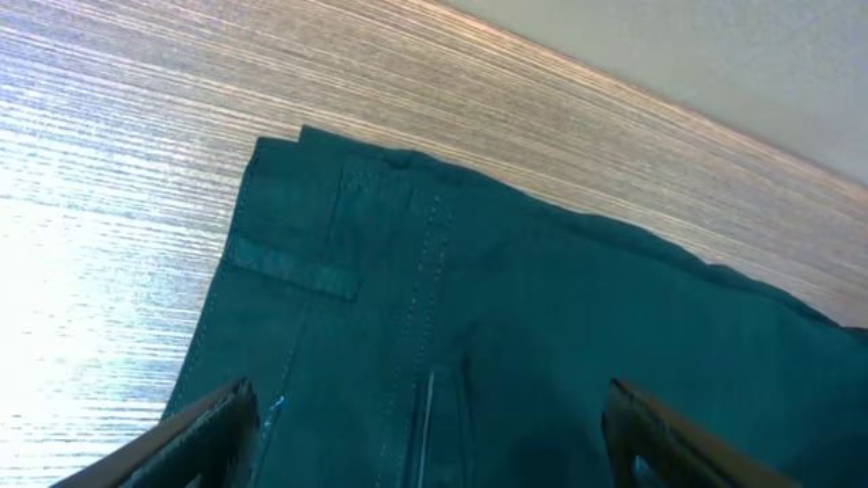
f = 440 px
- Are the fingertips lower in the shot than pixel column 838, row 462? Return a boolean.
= False
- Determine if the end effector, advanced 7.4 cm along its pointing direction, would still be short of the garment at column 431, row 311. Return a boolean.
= True
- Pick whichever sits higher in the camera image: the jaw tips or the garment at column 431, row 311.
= The garment at column 431, row 311
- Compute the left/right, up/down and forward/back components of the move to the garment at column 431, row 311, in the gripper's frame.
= Left 0.1 cm / down 4.7 cm / forward 10.2 cm
